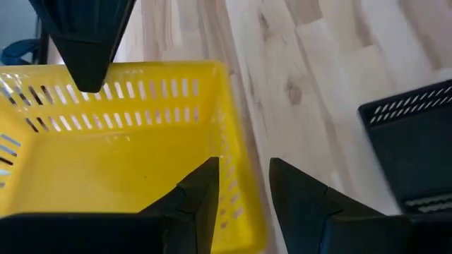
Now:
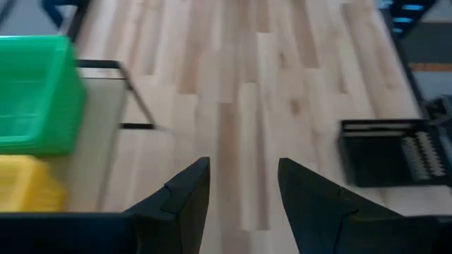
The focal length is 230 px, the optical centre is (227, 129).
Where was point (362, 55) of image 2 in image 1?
out of view
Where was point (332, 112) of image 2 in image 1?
[355, 81]
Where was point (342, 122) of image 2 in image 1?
[363, 108]
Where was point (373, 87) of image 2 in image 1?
[423, 15]
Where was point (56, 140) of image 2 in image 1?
out of view
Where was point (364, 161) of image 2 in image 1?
[421, 152]
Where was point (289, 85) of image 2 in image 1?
[280, 61]
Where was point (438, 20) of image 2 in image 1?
out of view
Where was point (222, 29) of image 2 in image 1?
[181, 12]
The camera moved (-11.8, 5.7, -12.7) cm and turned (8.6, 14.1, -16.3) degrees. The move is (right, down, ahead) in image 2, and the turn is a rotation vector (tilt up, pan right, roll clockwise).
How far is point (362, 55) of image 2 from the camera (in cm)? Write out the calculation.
Same point in image 1: out of view, so can't triangulate
Depth by eye ≈ 52.2 cm
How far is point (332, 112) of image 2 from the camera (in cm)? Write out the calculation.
Same point in image 1: (355, 81)
Lens distortion: small
Without the rotation = (355, 81) rotated by (-8.6, -14.1, 16.3) degrees = (291, 145)
Disparity in x = 291 - 332 = -41 px
Pixels from centre = 291 - 227 = 64 px
Depth = (focal length · move right - pixels from centre · move ahead) / disparity = (230 · (-11.8) - 64 · (-12.7)) / (-41) = (-2714 - (-812.8)) / (-41) = -1901.2 / (-41) = 46.4 cm
